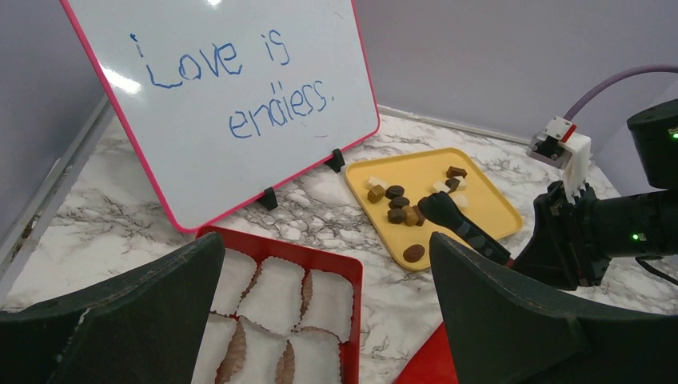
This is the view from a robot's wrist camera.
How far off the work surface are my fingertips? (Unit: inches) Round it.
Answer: ~11 inches
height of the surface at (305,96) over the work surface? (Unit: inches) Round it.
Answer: ~4 inches
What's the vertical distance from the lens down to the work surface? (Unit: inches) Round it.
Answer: ~16 inches
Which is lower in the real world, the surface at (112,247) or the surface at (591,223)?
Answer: The surface at (112,247)
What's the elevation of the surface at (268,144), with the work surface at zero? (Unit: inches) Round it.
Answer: ~3 inches
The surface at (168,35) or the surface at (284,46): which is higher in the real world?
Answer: The surface at (168,35)
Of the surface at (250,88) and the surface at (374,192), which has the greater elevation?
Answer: The surface at (250,88)
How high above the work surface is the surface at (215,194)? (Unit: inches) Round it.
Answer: ~2 inches
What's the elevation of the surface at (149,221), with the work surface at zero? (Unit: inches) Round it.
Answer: ~0 inches
